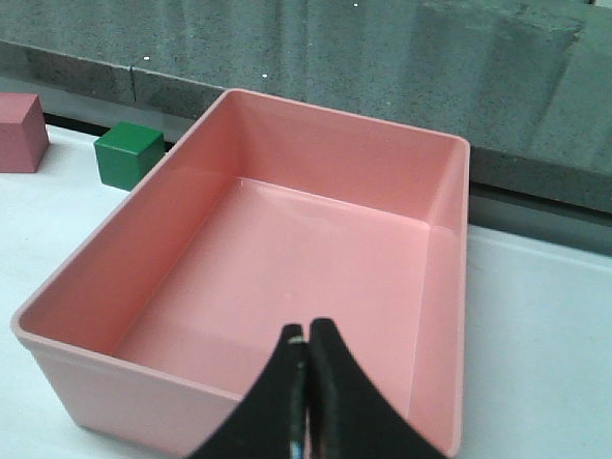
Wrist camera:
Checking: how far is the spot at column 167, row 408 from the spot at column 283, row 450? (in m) 0.236 m
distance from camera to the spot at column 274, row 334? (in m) 0.406 m
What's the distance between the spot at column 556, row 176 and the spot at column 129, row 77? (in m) 0.440 m
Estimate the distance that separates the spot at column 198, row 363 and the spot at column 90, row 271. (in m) 0.104 m
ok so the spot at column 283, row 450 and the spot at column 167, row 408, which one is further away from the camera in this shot the spot at column 167, row 408
